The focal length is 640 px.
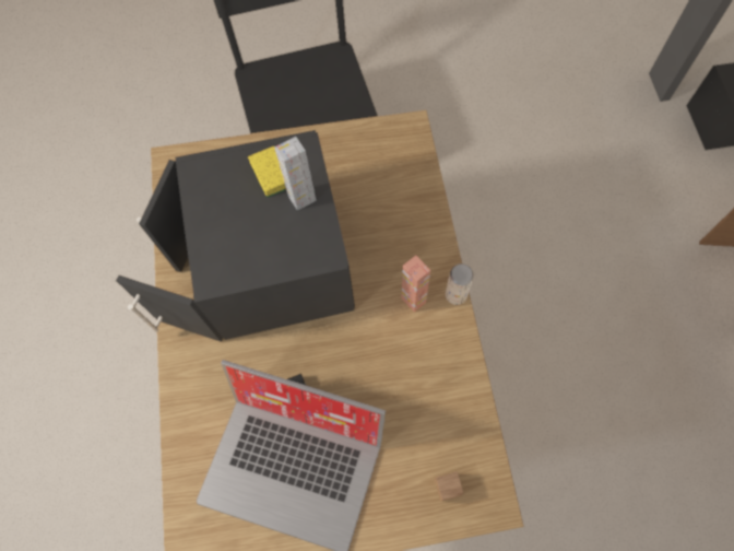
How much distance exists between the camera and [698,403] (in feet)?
7.400

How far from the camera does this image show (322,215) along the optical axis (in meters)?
1.351

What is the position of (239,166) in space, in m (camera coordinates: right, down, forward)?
(-0.275, -0.236, 1.403)

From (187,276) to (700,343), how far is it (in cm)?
186.9

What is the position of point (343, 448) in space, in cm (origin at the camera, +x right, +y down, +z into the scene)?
(-5.1, 37.9, 140.5)

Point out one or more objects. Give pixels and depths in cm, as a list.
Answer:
- box (415,283): 137.2 cm
- sponge (268,172): 136.1 cm
- laptop (294,458): 140.1 cm

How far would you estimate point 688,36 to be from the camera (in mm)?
2471

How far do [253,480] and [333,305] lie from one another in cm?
41.5

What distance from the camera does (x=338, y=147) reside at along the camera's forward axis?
1.721m

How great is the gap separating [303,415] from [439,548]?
1.013 meters

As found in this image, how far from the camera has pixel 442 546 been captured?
2.110 m

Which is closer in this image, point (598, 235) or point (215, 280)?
point (215, 280)

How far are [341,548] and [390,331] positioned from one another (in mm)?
482

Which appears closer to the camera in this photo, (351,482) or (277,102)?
(351,482)

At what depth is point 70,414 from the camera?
2.325 meters

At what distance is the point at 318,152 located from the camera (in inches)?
55.57

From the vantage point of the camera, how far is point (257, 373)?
1.269 meters

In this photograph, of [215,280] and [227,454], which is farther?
[227,454]
